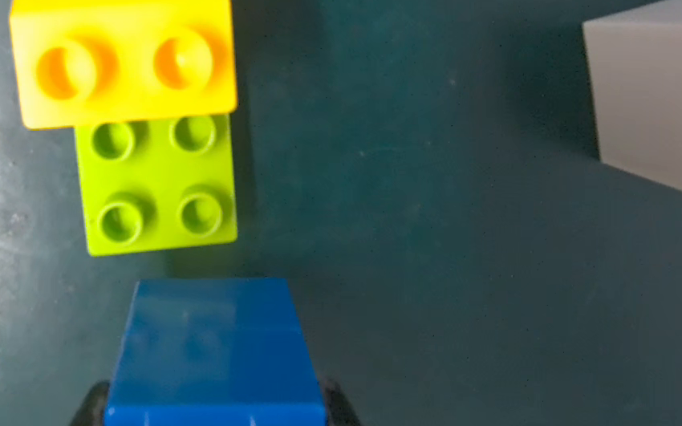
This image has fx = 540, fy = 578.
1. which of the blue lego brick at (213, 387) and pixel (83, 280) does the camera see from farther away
pixel (83, 280)
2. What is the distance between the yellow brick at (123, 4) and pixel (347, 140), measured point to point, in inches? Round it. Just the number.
3
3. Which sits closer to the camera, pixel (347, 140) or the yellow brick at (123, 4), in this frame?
yellow brick at (123, 4)
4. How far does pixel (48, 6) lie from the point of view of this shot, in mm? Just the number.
66
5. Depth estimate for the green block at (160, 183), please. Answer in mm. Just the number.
100
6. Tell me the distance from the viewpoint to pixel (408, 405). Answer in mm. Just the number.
155
